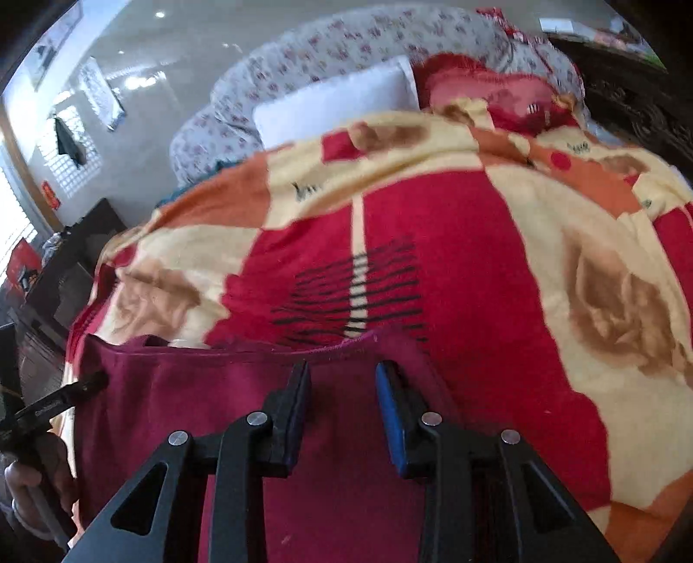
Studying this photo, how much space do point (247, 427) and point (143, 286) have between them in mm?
287

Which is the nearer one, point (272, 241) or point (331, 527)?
point (331, 527)

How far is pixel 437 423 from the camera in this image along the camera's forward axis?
0.075 m

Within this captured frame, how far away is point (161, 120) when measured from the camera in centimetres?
78.4

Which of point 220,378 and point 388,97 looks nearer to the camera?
point 220,378

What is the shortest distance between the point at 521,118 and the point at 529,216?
1.276 feet

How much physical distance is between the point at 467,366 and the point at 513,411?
37 mm

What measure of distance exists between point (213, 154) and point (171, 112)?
53.2 cm

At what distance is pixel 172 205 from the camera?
357mm

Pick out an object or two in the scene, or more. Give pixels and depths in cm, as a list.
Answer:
- garment [208, 399]: 13.7 cm

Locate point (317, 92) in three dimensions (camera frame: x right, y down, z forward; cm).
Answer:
(-5.7, -48.1, 47.9)

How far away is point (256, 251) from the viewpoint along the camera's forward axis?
0.895 ft

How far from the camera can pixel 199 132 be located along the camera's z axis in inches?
24.38

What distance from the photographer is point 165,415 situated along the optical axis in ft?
0.437

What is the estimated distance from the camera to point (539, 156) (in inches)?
9.67

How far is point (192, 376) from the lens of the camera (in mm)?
147

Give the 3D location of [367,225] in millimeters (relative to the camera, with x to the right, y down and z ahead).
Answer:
(22, -62, 218)
